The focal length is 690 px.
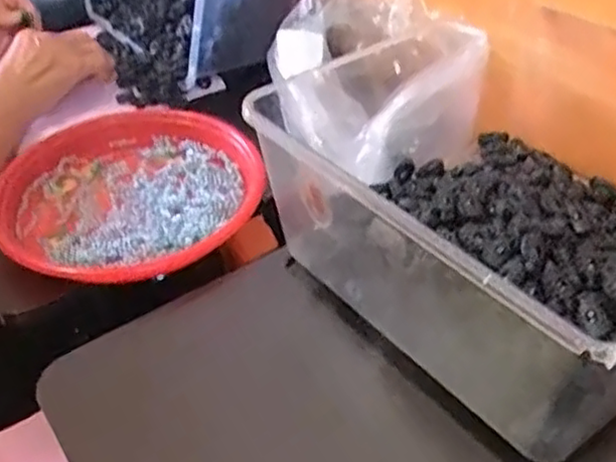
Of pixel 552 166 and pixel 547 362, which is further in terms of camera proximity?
pixel 552 166

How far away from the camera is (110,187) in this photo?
0.64 m

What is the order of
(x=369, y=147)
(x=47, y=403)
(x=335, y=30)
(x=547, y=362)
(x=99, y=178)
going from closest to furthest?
1. (x=547, y=362)
2. (x=47, y=403)
3. (x=369, y=147)
4. (x=99, y=178)
5. (x=335, y=30)

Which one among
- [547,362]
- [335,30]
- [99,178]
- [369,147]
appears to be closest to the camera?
[547,362]

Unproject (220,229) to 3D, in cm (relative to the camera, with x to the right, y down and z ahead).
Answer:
(-7.3, -0.1, 57.2)

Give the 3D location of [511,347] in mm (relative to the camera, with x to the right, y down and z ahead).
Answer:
(118, 68, 407)

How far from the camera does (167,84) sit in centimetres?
77.8

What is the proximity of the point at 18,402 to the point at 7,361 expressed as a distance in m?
0.08

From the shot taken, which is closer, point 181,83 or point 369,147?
point 369,147

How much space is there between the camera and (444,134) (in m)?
0.65

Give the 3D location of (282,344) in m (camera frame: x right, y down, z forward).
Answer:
(-0.020, 0.089, 0.538)

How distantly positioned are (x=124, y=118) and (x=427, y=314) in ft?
1.35

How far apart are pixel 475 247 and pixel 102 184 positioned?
1.180 ft

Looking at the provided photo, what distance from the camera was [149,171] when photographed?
2.185ft

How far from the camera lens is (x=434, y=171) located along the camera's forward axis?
25.21 inches

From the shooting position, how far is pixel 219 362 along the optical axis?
52.1 centimetres

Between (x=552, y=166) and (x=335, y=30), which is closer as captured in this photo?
(x=552, y=166)

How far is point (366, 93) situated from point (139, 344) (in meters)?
0.38

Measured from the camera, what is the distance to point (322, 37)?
0.74m

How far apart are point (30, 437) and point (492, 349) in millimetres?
1249

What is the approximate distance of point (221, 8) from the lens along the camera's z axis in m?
0.77

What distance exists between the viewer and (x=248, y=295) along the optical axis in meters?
0.55

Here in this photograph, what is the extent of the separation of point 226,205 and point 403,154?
0.544ft
